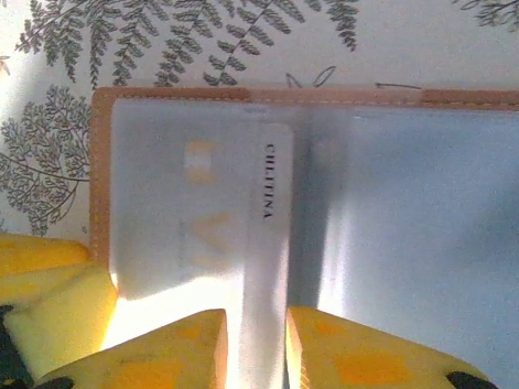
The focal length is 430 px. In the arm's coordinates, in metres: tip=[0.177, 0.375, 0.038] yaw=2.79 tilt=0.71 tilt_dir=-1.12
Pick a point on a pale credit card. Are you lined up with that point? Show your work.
Pale credit card: pixel (263, 235)
Where the gripper would land, going straight down: (286, 314)
Error right in the picture: about -0.005 m
Error up in the picture: about 0.019 m
Picture right, in the arm's axes = (cos(yaw), sin(yaw)) = (cos(2.79), sin(2.79)) = (-0.939, 0.344)
Picture up, in the arm's axes = (-sin(yaw), cos(yaw)) = (-0.344, -0.939)
Move = error right * picture right + error up * picture up = -0.005 * (-0.939, 0.344) + 0.019 * (-0.344, -0.939) = (-0.002, -0.020) m
Target = tip + move = (0.177, 0.375) + (-0.002, -0.020) = (0.175, 0.355) m
Distance to move = sqrt((-0.002)^2 + (-0.020)^2) = 0.02010 m
Lined up (within 0.02 m)? 0.02010 >= 0.02, so no
